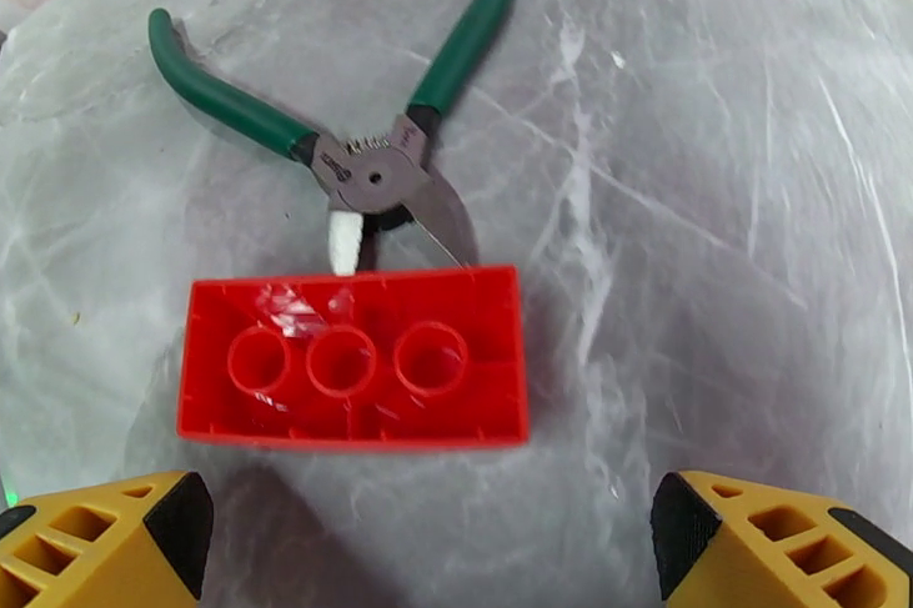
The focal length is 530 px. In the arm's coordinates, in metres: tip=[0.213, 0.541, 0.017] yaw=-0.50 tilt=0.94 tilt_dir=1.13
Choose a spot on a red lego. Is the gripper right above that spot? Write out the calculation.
Red lego: at (351, 356)
Going straight down, the gripper lands at: (440, 510)
Gap right in the picture ≈ -0.014 m
Gap up in the picture ≈ 0.029 m
Picture right, in the arm's axes = (cos(yaw), sin(yaw)) = (cos(-0.50), sin(-0.50)) = (0.878, -0.479)
Picture up, in the arm's axes = (-sin(yaw), cos(yaw)) = (0.479, 0.878)
Move = gap right * picture right + gap up * picture up = -0.014 * (0.878, -0.479) + 0.029 * (0.479, 0.878) = (0.002, 0.032) m
New position = tip + move = (0.213, 0.541) + (0.002, 0.032) = (0.215, 0.573) m
Distance to move = sqrt(0.002^2 + 0.032^2) = 0.032 m
Lined up (within 0.02 m)? 0.032 >= 0.02, so no
